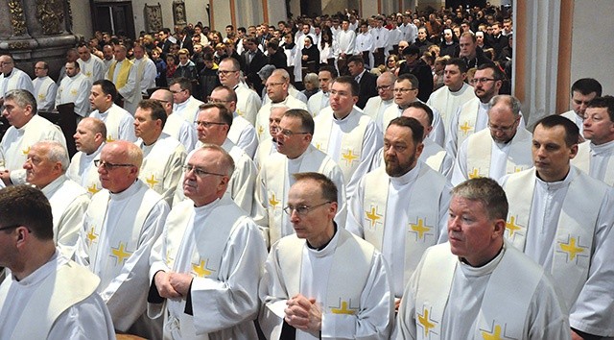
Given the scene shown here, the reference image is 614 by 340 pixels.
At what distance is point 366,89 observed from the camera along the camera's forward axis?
10625 millimetres

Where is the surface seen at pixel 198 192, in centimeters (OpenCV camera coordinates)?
(-63, 13, 419)

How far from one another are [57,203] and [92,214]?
41cm

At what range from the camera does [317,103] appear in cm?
944

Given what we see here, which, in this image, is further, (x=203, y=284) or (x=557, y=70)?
(x=557, y=70)

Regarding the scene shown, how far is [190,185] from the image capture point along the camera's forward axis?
165 inches

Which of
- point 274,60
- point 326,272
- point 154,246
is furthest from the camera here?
point 274,60

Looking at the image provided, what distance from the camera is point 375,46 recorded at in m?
23.8

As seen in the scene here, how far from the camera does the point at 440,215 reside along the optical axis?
453 centimetres

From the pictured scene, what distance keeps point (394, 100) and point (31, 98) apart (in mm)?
3737

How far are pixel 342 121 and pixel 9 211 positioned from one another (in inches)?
173

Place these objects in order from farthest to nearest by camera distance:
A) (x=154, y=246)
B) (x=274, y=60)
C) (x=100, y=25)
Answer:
(x=100, y=25)
(x=274, y=60)
(x=154, y=246)

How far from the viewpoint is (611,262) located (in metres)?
3.84

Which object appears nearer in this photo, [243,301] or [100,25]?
[243,301]

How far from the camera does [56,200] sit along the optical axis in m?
5.04

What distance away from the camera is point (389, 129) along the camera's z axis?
4.48 meters

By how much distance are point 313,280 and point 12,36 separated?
8.67 metres

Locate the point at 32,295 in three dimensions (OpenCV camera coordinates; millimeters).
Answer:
(-1157, 527, 3039)

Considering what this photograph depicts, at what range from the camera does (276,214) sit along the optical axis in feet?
18.2

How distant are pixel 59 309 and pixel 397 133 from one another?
2275 millimetres

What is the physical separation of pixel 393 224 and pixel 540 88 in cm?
425

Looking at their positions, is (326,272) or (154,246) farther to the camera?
(154,246)

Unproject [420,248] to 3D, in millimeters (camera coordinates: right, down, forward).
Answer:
(713, 490, 4527)
